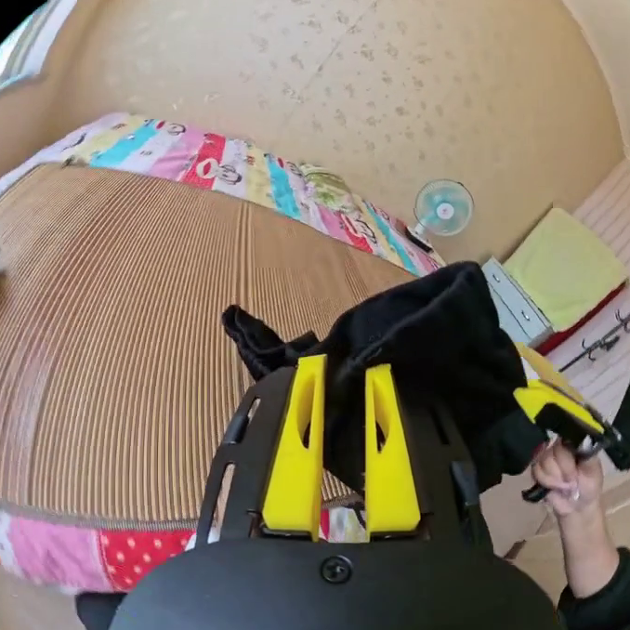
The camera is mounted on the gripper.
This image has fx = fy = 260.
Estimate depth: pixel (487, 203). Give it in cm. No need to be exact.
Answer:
177 cm
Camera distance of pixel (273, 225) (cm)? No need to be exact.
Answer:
79 cm
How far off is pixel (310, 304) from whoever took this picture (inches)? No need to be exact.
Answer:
25 in
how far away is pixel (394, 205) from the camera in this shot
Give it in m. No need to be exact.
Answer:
1.74 m
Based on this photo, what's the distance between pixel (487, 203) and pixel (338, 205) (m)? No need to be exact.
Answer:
1.41 m
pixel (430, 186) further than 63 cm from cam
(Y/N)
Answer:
Y
